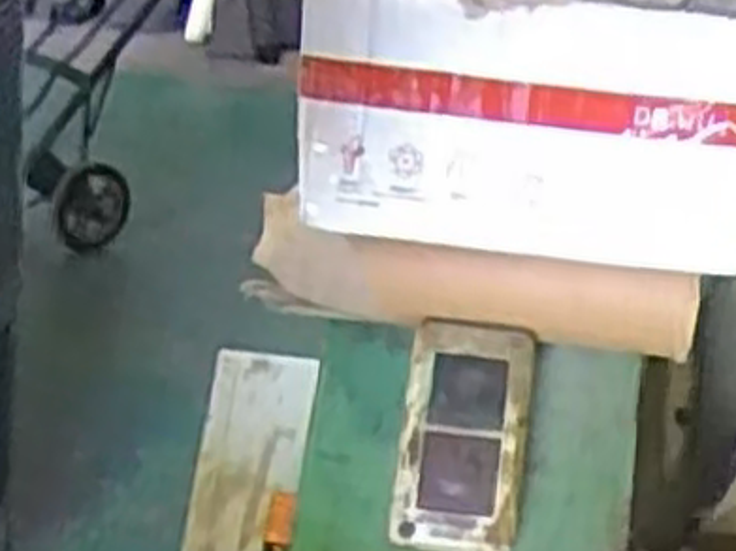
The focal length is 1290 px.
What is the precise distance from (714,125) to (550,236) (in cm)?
6.5

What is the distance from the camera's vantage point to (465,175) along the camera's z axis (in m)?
0.413

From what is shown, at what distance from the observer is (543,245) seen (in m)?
0.419

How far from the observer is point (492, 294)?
44.4cm

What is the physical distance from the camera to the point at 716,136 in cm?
39.2

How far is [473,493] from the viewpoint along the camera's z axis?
428 millimetres

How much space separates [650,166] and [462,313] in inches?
3.54

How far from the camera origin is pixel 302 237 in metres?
0.456

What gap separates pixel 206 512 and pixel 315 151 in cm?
15.0

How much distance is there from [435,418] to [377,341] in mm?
65

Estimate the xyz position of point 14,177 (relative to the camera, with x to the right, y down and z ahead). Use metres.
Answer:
(-0.629, -0.176, 2.343)

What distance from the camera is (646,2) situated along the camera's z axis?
0.386 metres

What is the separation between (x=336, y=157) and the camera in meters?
0.415

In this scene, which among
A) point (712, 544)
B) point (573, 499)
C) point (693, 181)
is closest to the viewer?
point (693, 181)

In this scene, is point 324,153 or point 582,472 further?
point 582,472

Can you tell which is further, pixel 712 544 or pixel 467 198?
pixel 712 544

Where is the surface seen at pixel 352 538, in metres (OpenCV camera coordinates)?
(-0.005, 0.094, 0.464)

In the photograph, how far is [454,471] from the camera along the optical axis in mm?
433

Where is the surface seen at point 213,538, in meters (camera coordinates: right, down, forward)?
(-0.056, 0.096, 0.478)

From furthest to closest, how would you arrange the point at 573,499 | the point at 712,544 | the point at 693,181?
1. the point at 712,544
2. the point at 573,499
3. the point at 693,181

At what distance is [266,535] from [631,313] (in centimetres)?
15.6

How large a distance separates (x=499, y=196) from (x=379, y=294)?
67mm

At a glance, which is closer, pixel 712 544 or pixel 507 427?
pixel 507 427
